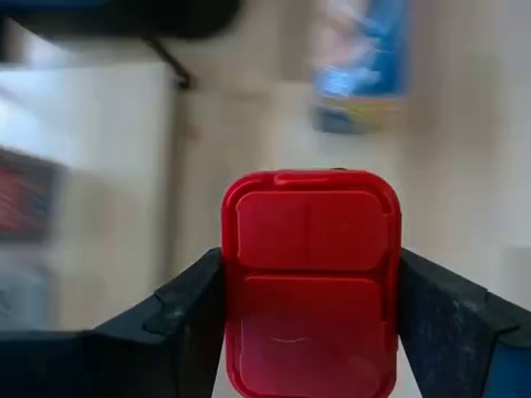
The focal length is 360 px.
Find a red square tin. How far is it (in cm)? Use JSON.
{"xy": [311, 275], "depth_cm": 8.8}
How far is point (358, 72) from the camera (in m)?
0.227
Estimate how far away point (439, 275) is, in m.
0.082
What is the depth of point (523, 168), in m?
0.256
